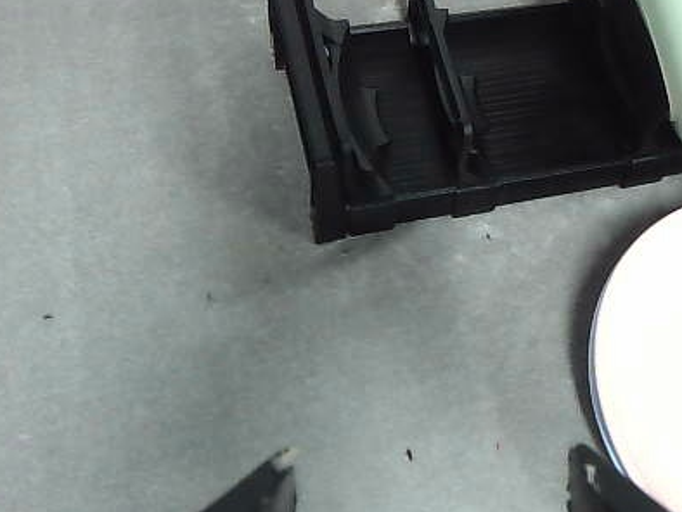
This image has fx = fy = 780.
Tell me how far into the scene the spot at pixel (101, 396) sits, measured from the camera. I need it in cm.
37.8
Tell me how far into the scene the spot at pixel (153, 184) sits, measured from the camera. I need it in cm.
42.0
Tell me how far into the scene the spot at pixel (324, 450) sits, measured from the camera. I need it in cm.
37.0
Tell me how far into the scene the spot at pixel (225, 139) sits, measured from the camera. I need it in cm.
43.2
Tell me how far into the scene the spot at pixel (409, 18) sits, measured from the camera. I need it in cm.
43.3
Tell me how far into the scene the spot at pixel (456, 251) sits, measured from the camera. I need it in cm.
41.1
